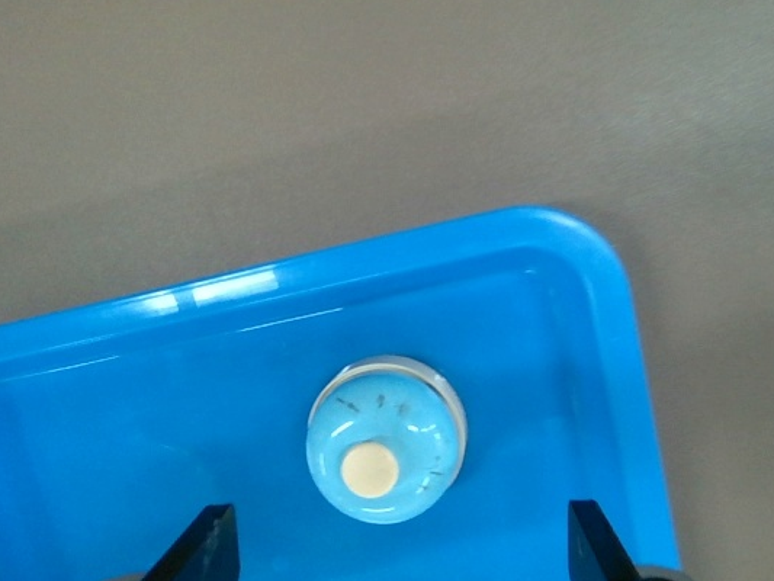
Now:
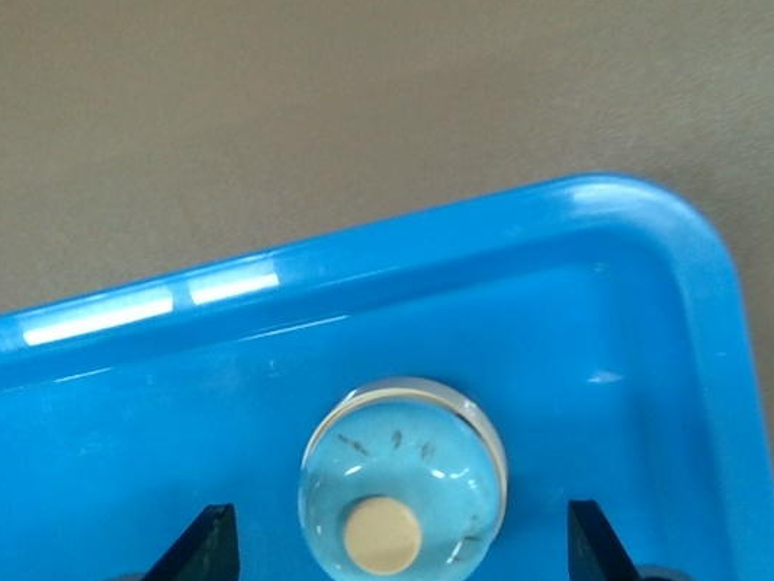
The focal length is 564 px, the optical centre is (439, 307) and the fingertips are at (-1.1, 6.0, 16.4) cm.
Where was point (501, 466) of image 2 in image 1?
[461, 423]
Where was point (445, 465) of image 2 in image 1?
[417, 420]
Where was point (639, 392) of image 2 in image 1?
[561, 364]
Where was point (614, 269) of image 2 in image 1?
[542, 276]
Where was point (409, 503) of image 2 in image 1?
[390, 448]
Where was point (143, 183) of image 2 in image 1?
[180, 202]
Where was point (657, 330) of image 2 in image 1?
[573, 319]
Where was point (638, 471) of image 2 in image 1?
[562, 424]
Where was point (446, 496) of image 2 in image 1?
[418, 443]
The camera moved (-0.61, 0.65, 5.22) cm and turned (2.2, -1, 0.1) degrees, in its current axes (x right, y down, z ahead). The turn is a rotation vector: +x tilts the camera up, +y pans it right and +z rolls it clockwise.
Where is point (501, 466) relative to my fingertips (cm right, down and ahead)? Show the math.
Same point in image 1: (461, 423)
Lens distortion: small
Corrected for the turn = (461, 423) rotated by (-2.2, 1, -0.1) degrees = (471, 446)
Shift in x = 471 - 501 = -30 px
Pixels from centre = 471 - 439 = 32 px
Depth = (focal length * move right - pixels from centre * move ahead) / shift = (564 * (-0.61) - 32 * 5.22) / (-30) = (-344.04 - 167.04) / (-30) = -511.08 / (-30) = 17.0 cm
Right of the camera = (x - centre x) * depth / focal length = (501 - 439) * 17.0 / 564 = 1.9 cm
Down from the camera = (y - centre y) * depth / focal length = (466 - 307) * 17.0 / 564 = 4.8 cm
Offset = (right, down, depth) - fingertips = (1.9, 4.8, 17.0) - (-1.1, 6.0, 16.4) = (3.0, -1.2, 0.6) cm
Between the fingers? maybe
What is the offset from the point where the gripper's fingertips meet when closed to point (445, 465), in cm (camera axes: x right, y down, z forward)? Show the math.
Same point in image 1: (417, 420)
Lens distortion: small
Corrected for the turn = (417, 420) rotated by (-2.2, 1, -0.1) degrees = (427, 443)
Shift in y = 443 - 465 = -22 px
Pixels from centre = 443 - 307 = 136 px
Depth = (focal length * move down - pixels from centre * move ahead) / shift = (564 * 0.65 - 136 * 5.22) / (-22) = (366.6 - 709.92) / (-22) = -343.32 / (-22) = 15.6 cm
Right of the camera = (x - centre x) * depth / focal length = (445 - 439) * 15.6 / 564 = 0.2 cm
Down from the camera = (y - centre y) * depth / focal length = (465 - 307) * 15.6 / 564 = 4.4 cm
Offset = (right, down, depth) - fingertips = (0.2, 4.4, 15.6) - (-1.1, 6.0, 16.4) = (1.3, -1.6, -0.8) cm
Between the fingers? maybe
